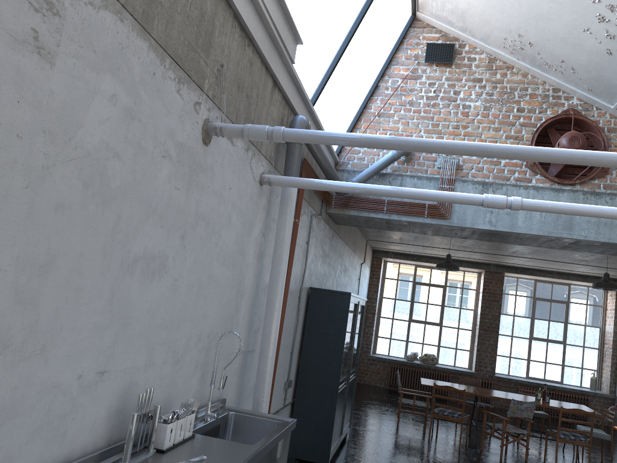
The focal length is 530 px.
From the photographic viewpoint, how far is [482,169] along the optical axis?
24.9 ft

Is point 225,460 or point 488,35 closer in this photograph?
point 225,460

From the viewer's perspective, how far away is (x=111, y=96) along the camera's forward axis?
8.03 feet

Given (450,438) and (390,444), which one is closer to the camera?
(390,444)

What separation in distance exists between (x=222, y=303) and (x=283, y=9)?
2457 millimetres

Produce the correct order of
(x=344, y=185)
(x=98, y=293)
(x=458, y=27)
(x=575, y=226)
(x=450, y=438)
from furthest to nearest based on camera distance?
(x=450, y=438) > (x=458, y=27) > (x=575, y=226) > (x=344, y=185) > (x=98, y=293)

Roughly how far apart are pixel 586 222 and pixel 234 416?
5418 mm

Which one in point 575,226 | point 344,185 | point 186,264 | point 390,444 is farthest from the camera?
point 390,444

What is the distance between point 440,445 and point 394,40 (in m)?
6.70

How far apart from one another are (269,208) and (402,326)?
39.5ft

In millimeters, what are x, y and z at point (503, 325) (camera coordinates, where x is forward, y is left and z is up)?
(15671, -5717, -2748)

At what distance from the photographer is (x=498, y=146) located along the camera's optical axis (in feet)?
10.1

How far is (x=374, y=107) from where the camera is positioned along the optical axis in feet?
26.4

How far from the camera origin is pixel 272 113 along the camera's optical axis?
4.81 metres

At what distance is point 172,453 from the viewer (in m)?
2.97

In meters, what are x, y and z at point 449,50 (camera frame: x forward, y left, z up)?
(7.88, -2.08, 2.67)

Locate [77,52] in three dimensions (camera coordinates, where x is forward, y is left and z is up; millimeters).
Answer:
(2184, 945, 733)

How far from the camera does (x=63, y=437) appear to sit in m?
2.38

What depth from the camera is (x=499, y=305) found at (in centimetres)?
1504

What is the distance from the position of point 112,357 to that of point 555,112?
697 cm

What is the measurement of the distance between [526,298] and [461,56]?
9.90 meters

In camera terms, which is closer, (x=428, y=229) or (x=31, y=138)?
(x=31, y=138)

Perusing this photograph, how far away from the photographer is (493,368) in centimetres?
1482
